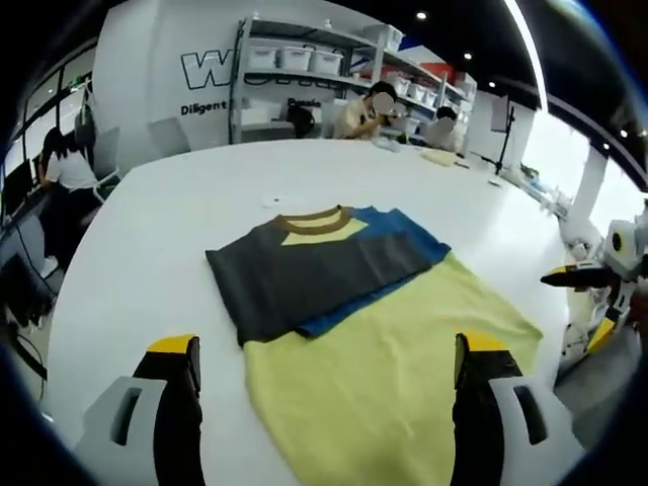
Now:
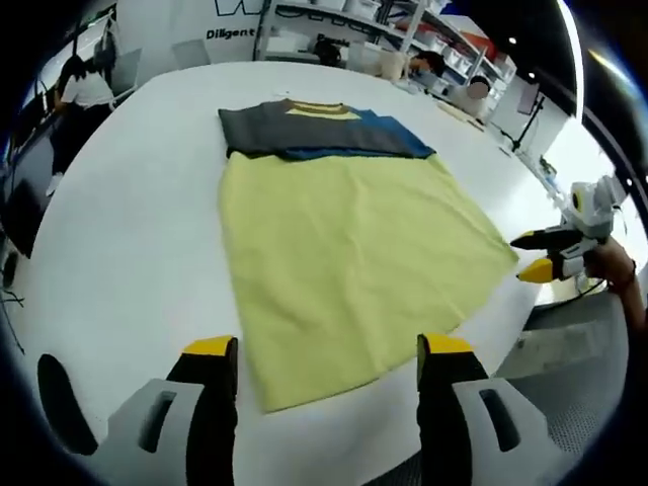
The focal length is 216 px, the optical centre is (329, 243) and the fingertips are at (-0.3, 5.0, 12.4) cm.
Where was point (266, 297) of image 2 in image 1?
out of view
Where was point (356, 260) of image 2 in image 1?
[407, 438]
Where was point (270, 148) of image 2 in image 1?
[286, 323]
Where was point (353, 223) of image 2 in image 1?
[398, 400]
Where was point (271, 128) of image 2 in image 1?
[277, 280]
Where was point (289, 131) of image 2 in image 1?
[299, 284]
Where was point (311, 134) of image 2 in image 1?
[325, 284]
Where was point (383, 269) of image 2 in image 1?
[430, 432]
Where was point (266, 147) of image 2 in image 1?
[281, 322]
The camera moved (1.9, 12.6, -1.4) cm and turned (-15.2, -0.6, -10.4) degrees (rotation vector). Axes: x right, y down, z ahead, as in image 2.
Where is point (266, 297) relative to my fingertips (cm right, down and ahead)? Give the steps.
In image 1: out of view, so can't triangulate
Depth by eye ≈ 13.9 cm
Right of the camera ≈ -4.2 cm
Down from the camera ≈ 3.7 cm
From the fingertips = (right, down, depth) - fingertips = (-4.2, 3.7, 13.9) - (-0.3, 5.0, 12.4) = (-3.9, -1.3, 1.5) cm
Between the fingers? maybe
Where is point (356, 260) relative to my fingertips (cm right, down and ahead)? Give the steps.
In image 1: (407, 438)
Lens distortion: too large to triangulate
Depth by eye ≈ 17.3 cm
Right of the camera = (x - centre x) × depth / focal length = (356 - 329) × 17.3 / 216 = 2.2 cm
Down from the camera = (y - centre y) × depth / focal length = (260 - 243) × 17.3 / 216 = 1.4 cm
From the fingertips = (right, down, depth) - fingertips = (2.2, 1.4, 17.3) - (-0.3, 5.0, 12.4) = (2.5, -3.6, 4.9) cm
Between the fingers? no
